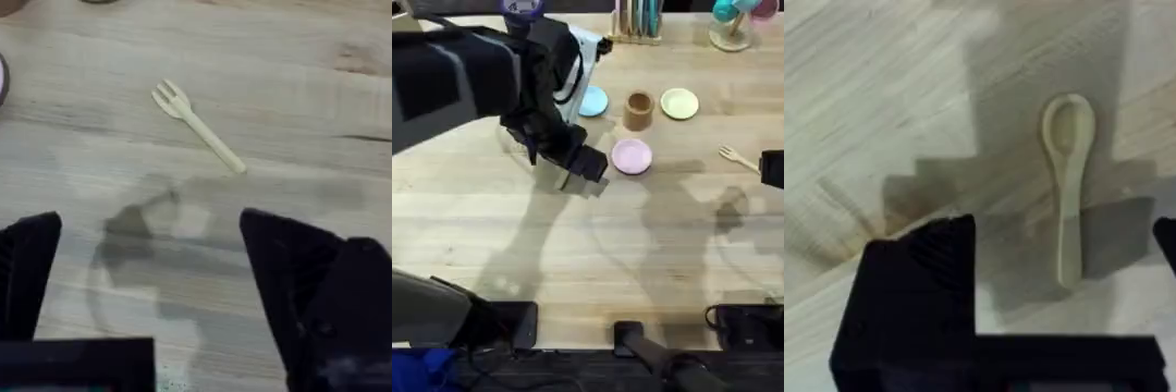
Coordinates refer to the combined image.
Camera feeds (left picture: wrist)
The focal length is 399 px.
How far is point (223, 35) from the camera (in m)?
0.371
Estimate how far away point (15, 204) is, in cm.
37.7
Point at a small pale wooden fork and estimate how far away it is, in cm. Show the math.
Pixel: (197, 124)
Endpoints: (157, 84), (244, 172)
Span in pixels = √((244 - 157)² + (172 - 84)²) = 124 px
Actual span ≈ 11.4 cm
Depth = focal length · actual span / span in pixels = 399 · 11.4 / 124 = 36.7 cm
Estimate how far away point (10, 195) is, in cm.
37.7
